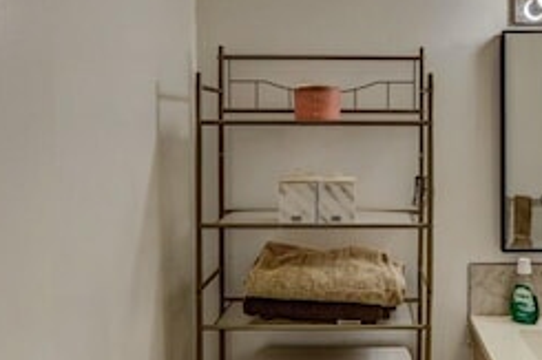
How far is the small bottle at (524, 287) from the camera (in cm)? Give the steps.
Opposite edges: (524, 256), (524, 324)
Actual size ≈ 19.7 cm
Apparent size = 324 − 256 = 68 px
Focal length ≈ 670 px
Depth = focal length × actual size / apparent size = 670 × 19.7 / 68 = 194.1 cm
